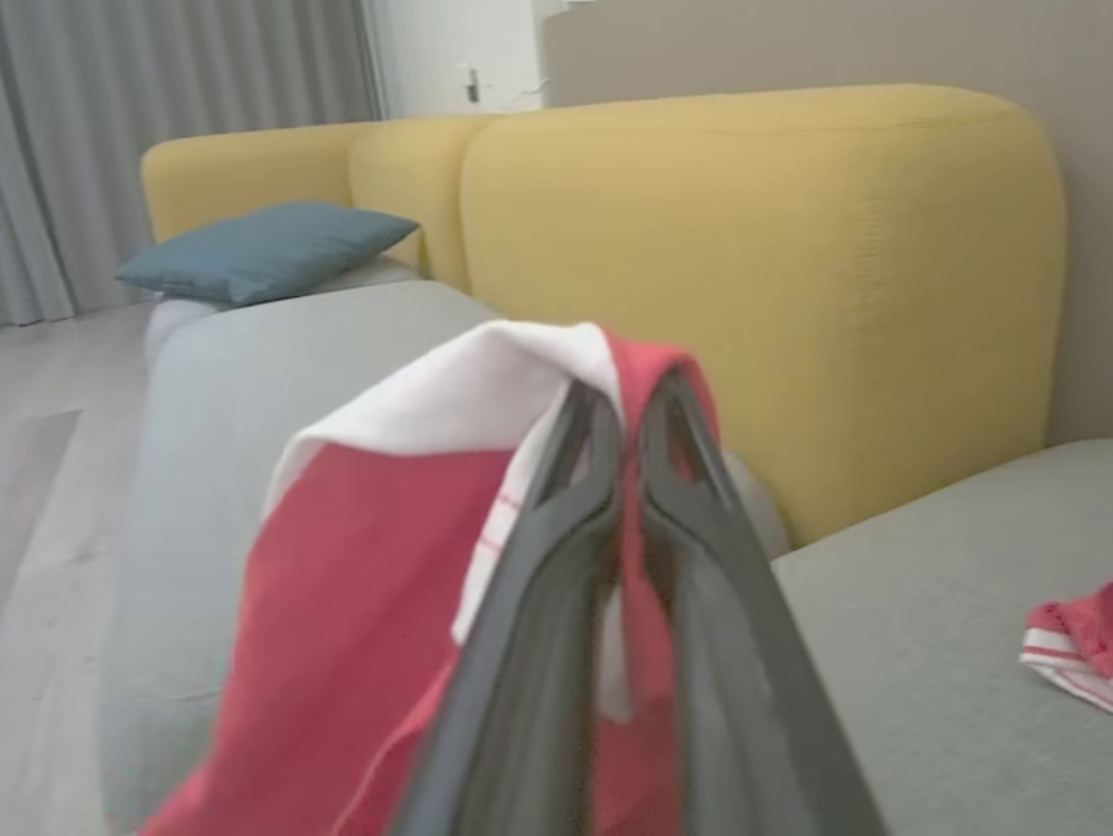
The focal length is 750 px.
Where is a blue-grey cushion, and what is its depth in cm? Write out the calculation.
Position in the image: (255, 258)
Edge pixels: (148, 289), (399, 218)
Span in the image = √((399 − 148)² + (289 − 218)²) = 261 px
True span ≈ 53.6 cm
Distance from the camera = focal length × true span / span in the image = 750 × 53.6 / 261 = 154.0 cm
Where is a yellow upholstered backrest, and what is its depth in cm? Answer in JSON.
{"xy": [811, 232], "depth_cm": 65.8}
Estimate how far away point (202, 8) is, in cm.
309.8
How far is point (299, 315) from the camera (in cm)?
131.2
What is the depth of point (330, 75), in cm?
339.5
